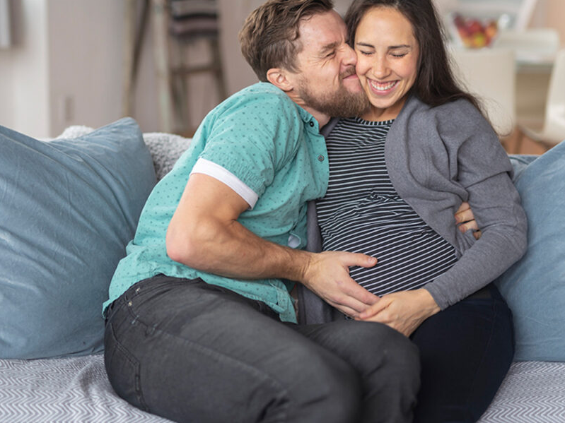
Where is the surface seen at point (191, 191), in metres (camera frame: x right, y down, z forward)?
(-0.15, -0.03, 1.23)

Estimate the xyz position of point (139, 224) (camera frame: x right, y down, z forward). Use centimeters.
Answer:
(-27, 2, 139)

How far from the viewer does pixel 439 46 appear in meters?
1.51

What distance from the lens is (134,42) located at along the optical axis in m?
4.33

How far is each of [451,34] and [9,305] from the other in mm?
3728

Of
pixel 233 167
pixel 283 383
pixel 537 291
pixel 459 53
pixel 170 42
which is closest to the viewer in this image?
pixel 283 383

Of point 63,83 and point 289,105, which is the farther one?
point 63,83

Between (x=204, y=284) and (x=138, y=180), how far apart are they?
40 cm

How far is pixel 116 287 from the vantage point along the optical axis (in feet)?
4.33

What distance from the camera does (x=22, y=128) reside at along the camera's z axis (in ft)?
11.8

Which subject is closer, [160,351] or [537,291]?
[160,351]

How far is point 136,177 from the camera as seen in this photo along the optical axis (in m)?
1.59

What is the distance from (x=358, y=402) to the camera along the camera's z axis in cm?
103

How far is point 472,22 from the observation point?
4128mm

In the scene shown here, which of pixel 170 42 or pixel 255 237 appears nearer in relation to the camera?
pixel 255 237

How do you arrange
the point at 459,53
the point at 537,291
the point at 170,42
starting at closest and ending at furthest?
the point at 537,291, the point at 459,53, the point at 170,42

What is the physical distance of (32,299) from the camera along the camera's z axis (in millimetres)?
1328

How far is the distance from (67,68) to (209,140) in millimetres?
2680

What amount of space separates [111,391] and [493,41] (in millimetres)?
3523

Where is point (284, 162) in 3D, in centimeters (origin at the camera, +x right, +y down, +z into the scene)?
(0, -9, 139)

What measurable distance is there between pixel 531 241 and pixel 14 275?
3.32 feet

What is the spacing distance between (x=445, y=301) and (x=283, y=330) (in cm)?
39

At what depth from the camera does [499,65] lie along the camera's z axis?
3635 millimetres
